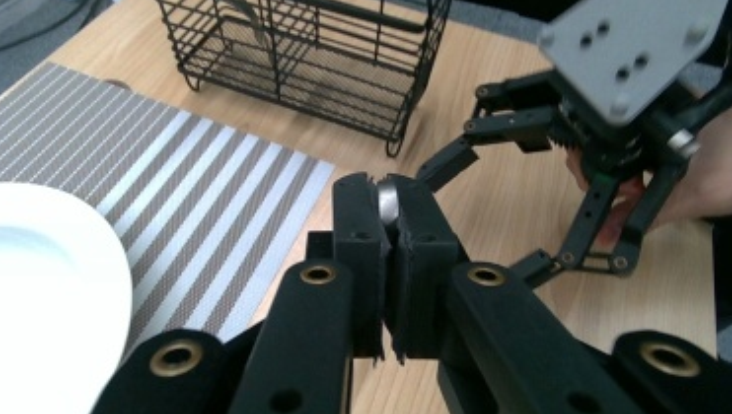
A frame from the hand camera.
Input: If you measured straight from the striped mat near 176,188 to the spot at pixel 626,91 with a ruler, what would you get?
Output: 29.8 cm
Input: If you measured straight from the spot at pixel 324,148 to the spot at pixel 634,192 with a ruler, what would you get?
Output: 22.3 cm
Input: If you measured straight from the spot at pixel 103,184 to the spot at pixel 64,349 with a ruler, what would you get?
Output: 13.2 cm
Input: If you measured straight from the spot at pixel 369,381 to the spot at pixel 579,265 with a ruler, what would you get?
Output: 14.0 cm
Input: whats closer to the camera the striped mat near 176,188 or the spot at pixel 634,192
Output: the spot at pixel 634,192
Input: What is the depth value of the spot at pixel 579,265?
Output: 21.6 cm
